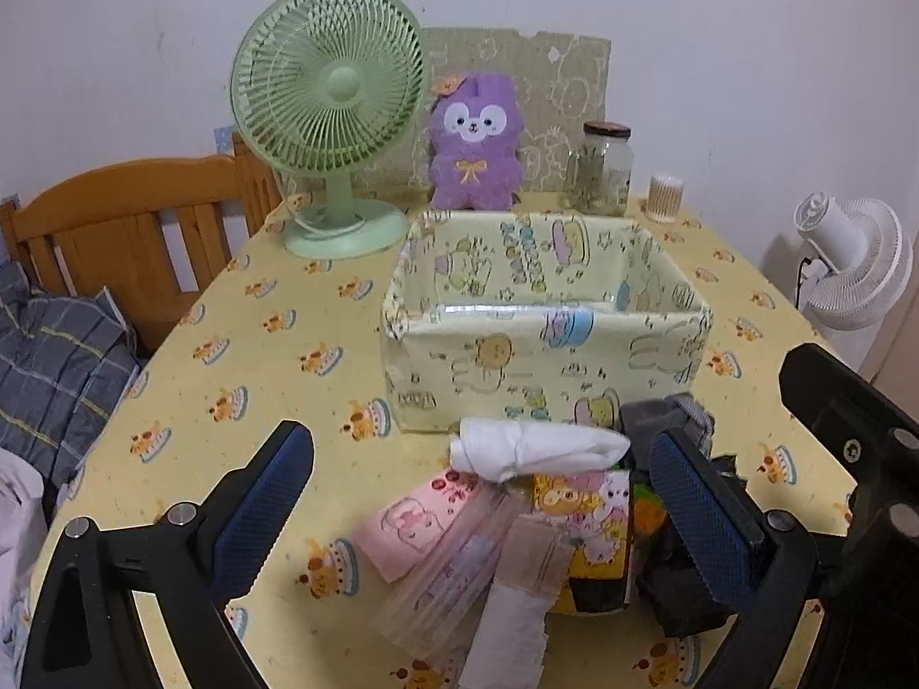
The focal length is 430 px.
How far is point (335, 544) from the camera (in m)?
0.20
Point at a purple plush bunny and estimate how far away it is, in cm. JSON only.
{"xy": [474, 146], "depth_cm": 57.5}
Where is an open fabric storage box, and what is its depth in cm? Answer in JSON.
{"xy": [543, 354], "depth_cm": 23.4}
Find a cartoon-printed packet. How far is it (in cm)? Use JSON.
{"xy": [584, 527], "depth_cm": 18.2}
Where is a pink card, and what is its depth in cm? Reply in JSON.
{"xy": [412, 521], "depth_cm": 21.2}
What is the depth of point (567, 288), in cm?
37.7
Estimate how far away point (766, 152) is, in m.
0.68
